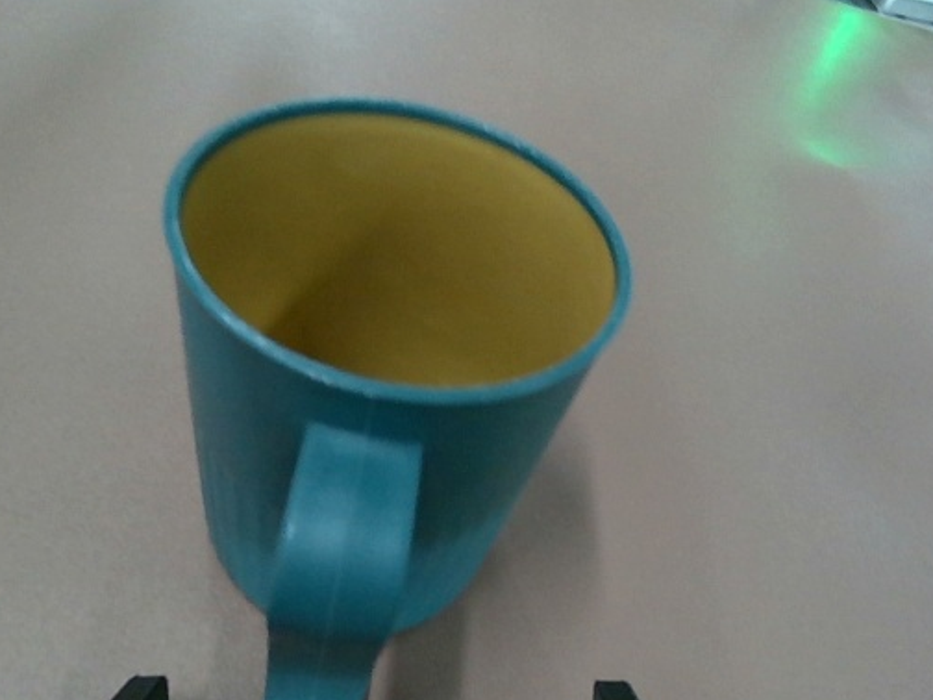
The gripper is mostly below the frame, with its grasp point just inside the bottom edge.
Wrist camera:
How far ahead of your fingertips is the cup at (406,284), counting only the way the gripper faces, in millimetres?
18 mm
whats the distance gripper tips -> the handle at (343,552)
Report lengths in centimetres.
8.1 cm
